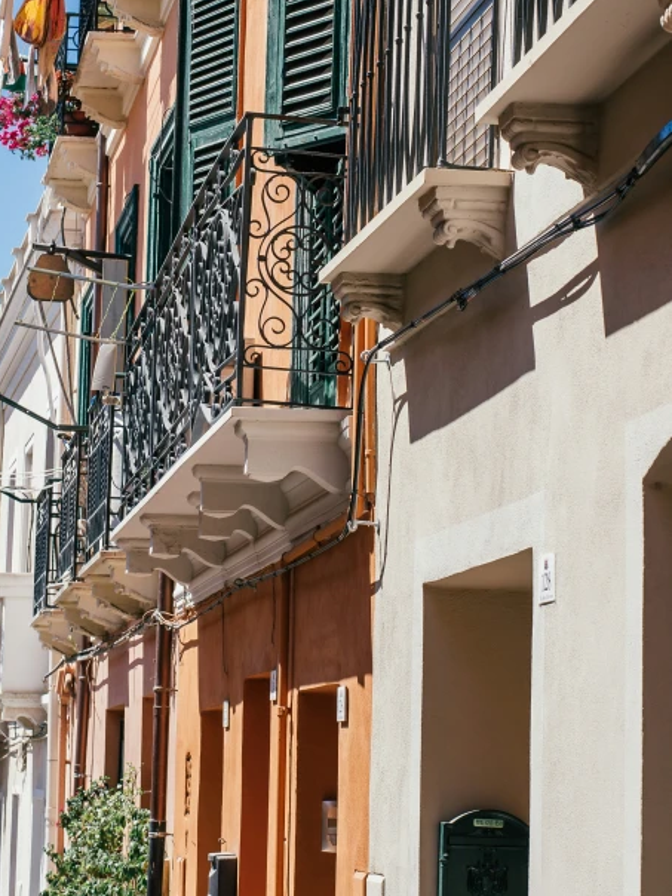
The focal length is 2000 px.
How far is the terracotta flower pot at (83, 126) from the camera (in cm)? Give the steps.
Edges: (63, 127), (98, 127)
Actual size ≈ 34.8 cm
Size in the image = 98 - 63 = 35 px
Depth = focal length × actual size / size in the image = 2000 × 34.8 / 35 = 1988.6 cm
